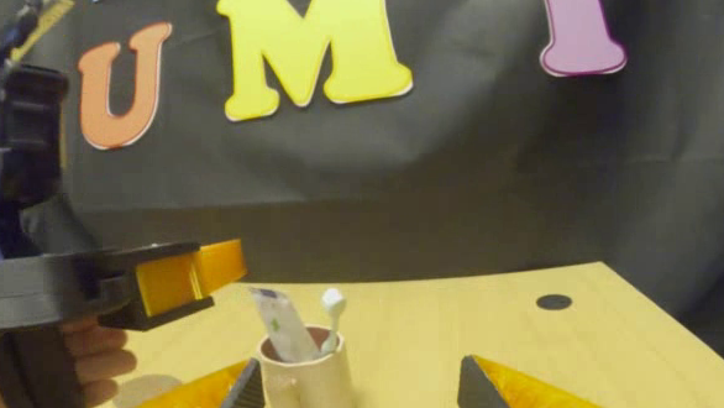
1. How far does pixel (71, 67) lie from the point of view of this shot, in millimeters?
about 790 mm
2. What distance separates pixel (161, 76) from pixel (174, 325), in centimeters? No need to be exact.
about 57 cm
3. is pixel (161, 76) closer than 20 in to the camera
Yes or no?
no
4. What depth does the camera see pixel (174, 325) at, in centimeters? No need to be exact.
about 55 cm
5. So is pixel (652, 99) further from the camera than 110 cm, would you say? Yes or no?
no
